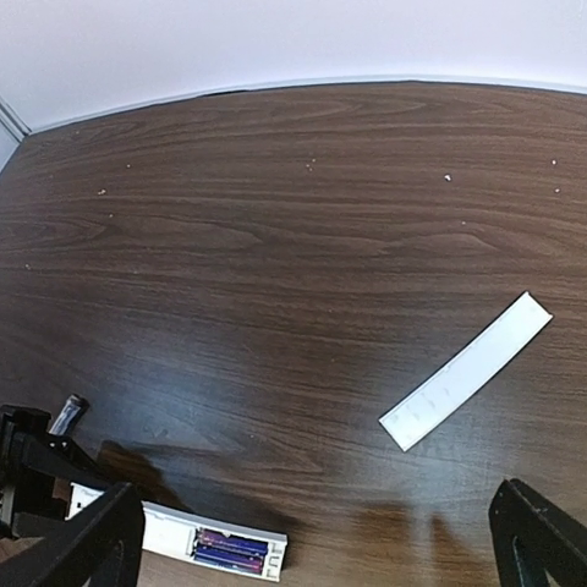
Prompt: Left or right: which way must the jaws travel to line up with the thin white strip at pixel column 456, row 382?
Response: right

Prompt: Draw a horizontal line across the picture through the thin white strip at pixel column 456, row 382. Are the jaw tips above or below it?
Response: below

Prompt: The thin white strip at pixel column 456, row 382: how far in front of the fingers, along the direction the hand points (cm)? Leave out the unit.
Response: 16.6

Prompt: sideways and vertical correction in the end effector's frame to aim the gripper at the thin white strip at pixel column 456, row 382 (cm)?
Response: right by 10.0, down by 8.3

